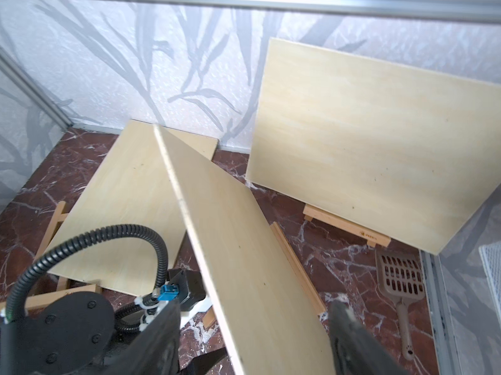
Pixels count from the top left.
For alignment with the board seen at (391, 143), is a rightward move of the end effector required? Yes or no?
Yes
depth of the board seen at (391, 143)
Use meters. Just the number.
0.397
